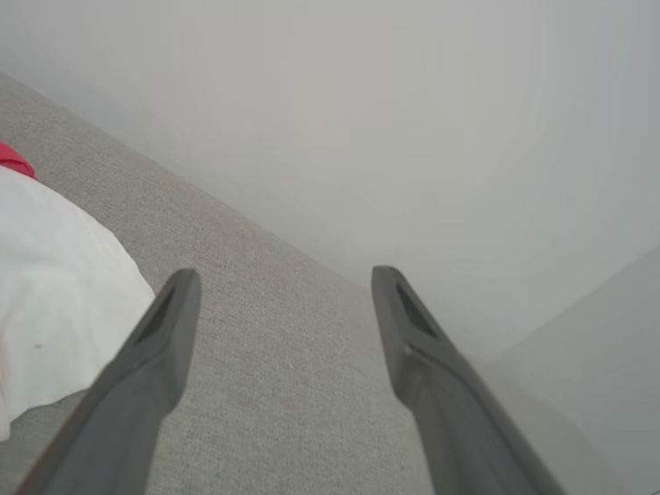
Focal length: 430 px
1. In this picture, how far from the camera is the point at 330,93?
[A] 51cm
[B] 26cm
A
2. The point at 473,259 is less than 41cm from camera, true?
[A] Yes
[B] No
B
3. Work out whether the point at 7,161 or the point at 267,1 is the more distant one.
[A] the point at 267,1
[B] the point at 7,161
A
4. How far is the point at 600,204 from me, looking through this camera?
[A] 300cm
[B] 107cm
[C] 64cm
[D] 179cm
C
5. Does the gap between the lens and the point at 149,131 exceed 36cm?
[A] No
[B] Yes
B
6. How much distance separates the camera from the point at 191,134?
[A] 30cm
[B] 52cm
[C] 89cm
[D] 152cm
B
